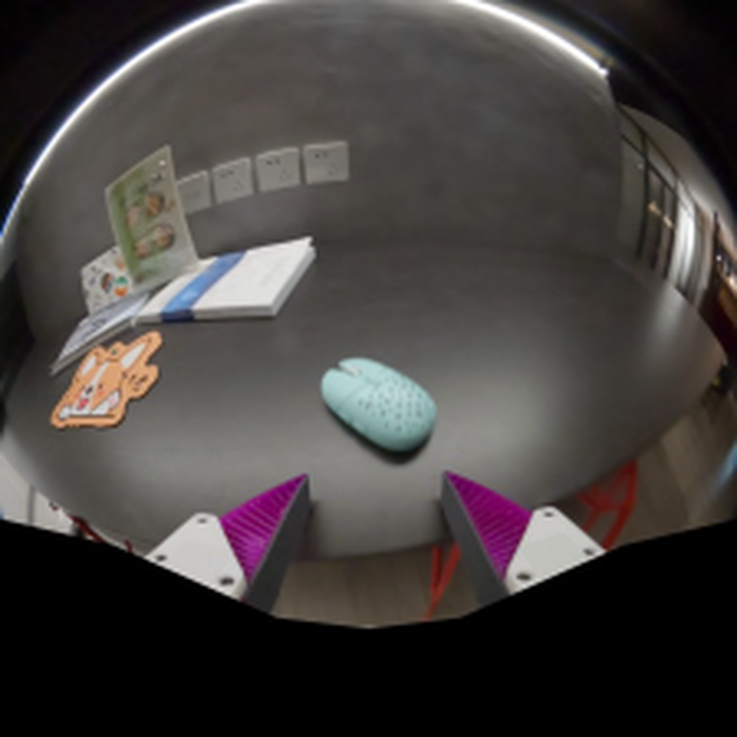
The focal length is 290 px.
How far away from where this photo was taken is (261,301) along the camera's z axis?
36.8cm

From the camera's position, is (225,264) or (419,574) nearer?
(225,264)

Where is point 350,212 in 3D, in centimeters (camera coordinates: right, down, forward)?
(-4.0, -33.8, 56.2)

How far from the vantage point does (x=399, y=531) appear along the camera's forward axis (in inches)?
6.77

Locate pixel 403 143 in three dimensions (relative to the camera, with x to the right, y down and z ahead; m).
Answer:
(0.072, -0.475, 0.466)

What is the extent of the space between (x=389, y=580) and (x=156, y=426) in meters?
1.04

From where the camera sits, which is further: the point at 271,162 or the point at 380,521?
the point at 271,162

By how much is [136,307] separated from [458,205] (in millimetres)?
749

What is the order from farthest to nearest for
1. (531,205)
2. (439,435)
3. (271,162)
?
(531,205)
(271,162)
(439,435)

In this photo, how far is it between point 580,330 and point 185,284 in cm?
67.8

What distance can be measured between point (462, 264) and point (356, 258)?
0.20 m

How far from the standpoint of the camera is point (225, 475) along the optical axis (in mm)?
203

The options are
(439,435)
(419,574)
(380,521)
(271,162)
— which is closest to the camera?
(380,521)

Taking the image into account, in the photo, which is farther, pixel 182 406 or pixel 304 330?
pixel 304 330

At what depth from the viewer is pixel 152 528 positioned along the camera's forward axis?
156 millimetres

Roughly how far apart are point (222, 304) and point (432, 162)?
0.52 m

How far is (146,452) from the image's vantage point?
0.21 meters

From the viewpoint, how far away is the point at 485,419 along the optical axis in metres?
0.24

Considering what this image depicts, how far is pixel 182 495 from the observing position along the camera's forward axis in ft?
0.61

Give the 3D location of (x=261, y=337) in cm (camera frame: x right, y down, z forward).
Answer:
(-13.5, -3.8, 34.3)

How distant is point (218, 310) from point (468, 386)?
34.6cm

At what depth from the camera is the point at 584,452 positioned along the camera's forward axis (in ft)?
0.65

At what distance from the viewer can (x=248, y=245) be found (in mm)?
571
